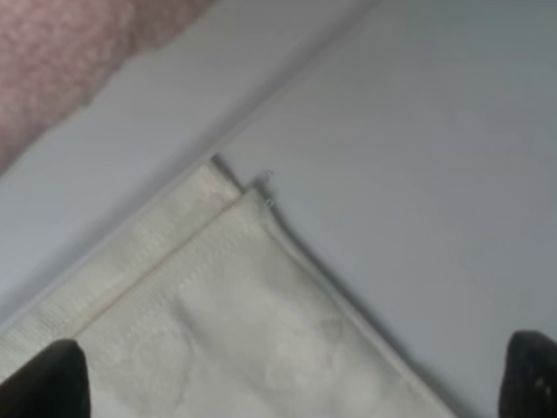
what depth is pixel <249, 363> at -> 25.8 cm.
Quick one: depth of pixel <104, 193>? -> 23.0 cm.
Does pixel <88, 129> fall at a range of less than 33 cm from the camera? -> Yes.
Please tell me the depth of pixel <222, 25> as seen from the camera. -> 23.6 cm.
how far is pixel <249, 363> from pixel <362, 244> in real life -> 6.7 cm.
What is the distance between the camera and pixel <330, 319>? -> 26.7 cm.
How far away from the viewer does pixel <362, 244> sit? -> 26.8 cm.
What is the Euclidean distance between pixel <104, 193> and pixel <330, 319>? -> 10.6 cm.
